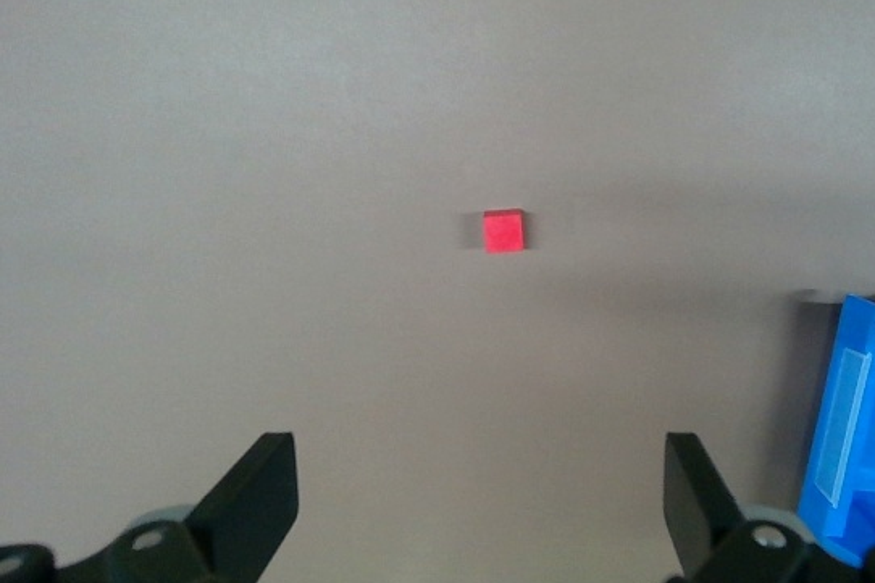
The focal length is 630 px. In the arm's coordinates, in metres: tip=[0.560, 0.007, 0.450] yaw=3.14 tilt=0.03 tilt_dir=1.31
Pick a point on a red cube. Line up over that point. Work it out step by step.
Red cube: pixel (504, 223)
Spot straight below the gripper: (514, 253)
Offset right in the picture ≈ -0.008 m
Offset up in the picture ≈ 0.028 m
Picture right, in the arm's axes = (cos(yaw), sin(yaw)) = (cos(3.14), sin(3.14)) = (-1.000, 0.002)
Picture up, in the arm's axes = (-sin(yaw), cos(yaw)) = (-0.002, -1.000)
Move = offset right * picture right + offset up * picture up = -0.008 * (-1.000, 0.002) + 0.028 * (-0.002, -1.000) = (0.008, -0.028) m
Goal = tip + move = (0.560, 0.007) + (0.008, -0.028) = (0.568, -0.021) m
Distance to move = sqrt(0.008^2 + (-0.028)^2) = 0.029 m
Lined up before moving (within 0.02 m)? 0.029 >= 0.02, so no
